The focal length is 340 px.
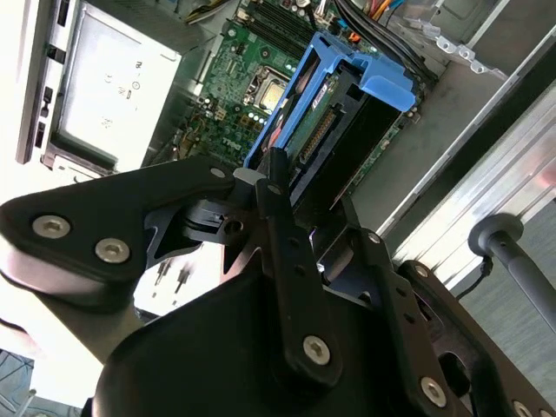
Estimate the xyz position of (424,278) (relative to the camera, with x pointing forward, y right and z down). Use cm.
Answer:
(11.5, 5.0, 2.4)

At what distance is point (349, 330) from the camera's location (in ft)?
0.274

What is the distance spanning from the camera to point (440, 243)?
0.553 meters

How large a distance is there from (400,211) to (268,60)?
0.753 feet

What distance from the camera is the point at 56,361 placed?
6.7 centimetres

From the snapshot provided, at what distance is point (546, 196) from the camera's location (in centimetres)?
50.3

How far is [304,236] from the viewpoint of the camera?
0.098 metres

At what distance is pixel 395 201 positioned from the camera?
357 mm

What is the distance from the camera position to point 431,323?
0.105 metres

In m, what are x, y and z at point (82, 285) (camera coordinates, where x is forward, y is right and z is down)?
(0.063, -0.036, 0.015)

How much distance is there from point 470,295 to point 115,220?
2060 millimetres

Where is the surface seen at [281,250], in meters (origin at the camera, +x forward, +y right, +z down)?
(0.087, 0.001, 0.011)

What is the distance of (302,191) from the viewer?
14.1 centimetres

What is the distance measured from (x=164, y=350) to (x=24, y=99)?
1.010 feet

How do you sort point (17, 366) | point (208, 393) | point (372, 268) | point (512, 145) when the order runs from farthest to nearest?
point (17, 366), point (512, 145), point (372, 268), point (208, 393)

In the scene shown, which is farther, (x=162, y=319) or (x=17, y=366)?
(x=17, y=366)

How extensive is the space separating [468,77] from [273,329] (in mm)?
375

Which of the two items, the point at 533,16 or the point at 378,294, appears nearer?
the point at 378,294

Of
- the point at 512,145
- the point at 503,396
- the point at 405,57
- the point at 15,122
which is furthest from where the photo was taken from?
the point at 512,145

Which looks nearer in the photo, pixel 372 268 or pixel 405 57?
pixel 372 268

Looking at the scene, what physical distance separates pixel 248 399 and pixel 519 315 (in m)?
2.300

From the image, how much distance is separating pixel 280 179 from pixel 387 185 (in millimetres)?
306

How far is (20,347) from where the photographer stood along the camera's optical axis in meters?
0.080
